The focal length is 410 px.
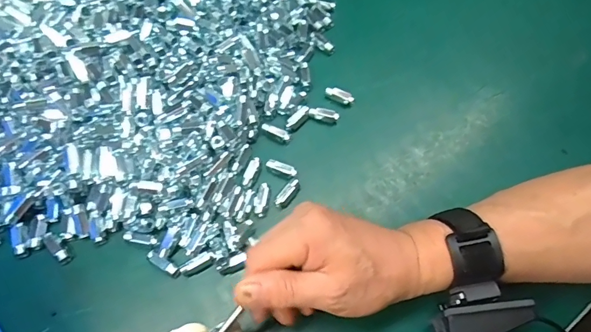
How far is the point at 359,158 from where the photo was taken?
37.7 cm

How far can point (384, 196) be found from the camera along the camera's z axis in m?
0.358

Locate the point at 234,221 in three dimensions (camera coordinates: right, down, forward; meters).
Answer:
(-0.051, 0.047, 0.347)

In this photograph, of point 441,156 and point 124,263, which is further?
point 441,156

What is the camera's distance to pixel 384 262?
0.268 m

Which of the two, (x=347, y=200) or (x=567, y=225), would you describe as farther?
(x=347, y=200)

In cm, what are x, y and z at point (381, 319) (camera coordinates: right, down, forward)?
(6.6, 11.8, 31.2)

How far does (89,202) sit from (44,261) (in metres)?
0.059

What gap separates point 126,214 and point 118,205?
0.033 feet

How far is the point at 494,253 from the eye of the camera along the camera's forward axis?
10.88 inches

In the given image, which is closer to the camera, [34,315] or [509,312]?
[509,312]

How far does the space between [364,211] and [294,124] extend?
102 millimetres

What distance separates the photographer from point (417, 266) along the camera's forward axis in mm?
275

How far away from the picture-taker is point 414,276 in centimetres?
27.3

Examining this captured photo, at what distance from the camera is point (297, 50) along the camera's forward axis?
416mm

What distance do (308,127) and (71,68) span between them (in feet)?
0.691

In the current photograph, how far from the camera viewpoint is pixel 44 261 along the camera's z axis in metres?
0.345

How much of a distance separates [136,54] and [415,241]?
28.0cm

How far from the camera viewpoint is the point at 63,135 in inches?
13.94

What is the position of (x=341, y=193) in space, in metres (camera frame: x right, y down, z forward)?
(0.041, 0.025, 0.363)

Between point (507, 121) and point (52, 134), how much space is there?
0.416 metres

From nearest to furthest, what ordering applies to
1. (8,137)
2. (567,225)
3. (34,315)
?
(567,225) < (34,315) < (8,137)

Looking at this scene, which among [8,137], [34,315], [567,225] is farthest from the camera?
[8,137]
